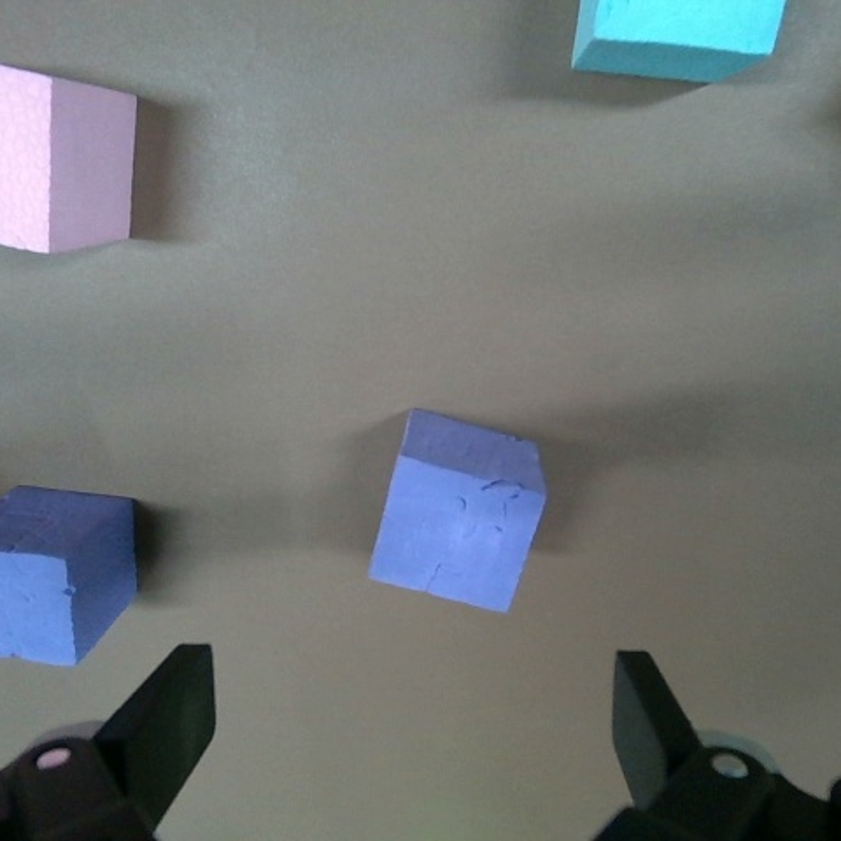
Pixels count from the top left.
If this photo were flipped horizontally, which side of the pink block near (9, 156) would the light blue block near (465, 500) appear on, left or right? left
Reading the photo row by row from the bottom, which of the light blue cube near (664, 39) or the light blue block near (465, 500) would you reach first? the light blue block
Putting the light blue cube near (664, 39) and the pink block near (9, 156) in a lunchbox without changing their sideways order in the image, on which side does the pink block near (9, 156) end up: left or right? left
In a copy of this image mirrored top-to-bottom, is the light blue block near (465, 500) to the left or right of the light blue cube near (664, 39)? left
